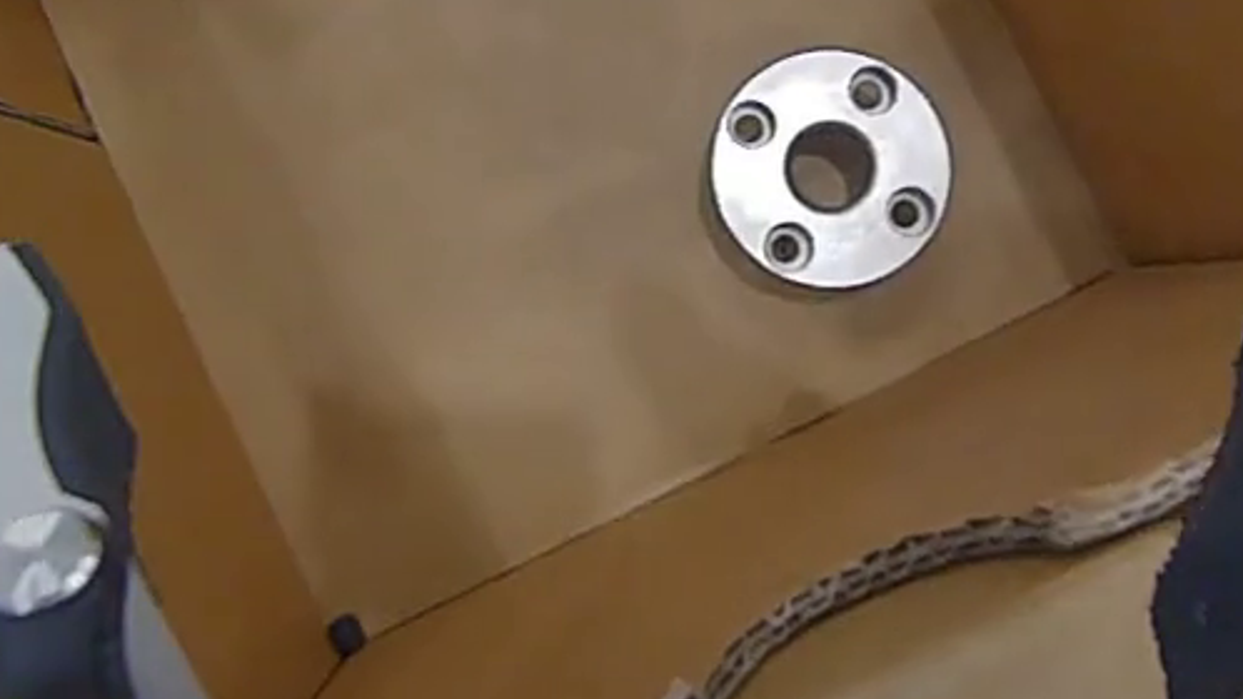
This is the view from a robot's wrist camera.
width of the round metal flange at <827, 151>? Use centimetres.
Answer: Approximately 5.7 cm.
What's the camera's distance to the round metal flange at <827, 151>? Use centimetres.
Answer: Approximately 29.2 cm.
